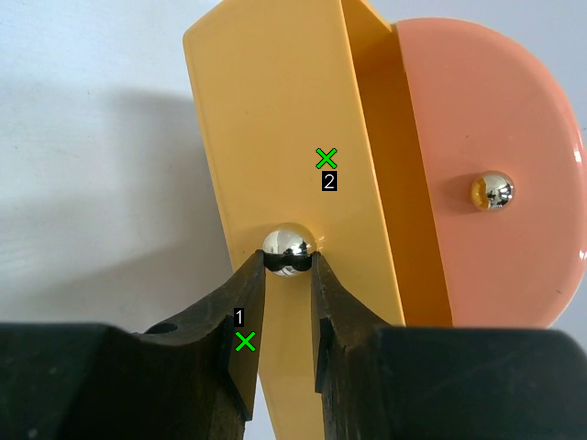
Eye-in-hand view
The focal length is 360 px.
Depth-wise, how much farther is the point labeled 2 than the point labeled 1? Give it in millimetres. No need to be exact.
44
